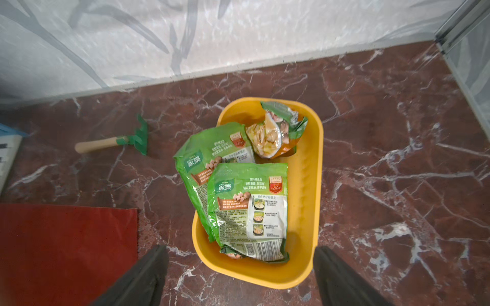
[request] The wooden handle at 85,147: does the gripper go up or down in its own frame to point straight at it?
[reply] Down.
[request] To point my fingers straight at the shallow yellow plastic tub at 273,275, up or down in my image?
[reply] Down.
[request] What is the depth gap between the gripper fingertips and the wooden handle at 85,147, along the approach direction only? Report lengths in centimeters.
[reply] 26.0 centimetres.
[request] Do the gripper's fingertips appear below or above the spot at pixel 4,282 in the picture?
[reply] Above.
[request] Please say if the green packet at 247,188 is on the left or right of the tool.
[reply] Right.
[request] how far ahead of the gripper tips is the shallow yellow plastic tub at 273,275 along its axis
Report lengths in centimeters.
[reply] 7.1 centimetres.
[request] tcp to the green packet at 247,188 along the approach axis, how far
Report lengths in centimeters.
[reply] 15.0 centimetres.
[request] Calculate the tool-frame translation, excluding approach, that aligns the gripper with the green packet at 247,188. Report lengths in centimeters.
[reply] Right 1.1 centimetres, down 7.3 centimetres.
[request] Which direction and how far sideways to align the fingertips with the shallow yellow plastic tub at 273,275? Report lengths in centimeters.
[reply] Right 4.3 centimetres.
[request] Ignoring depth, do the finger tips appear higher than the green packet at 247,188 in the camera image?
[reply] No.
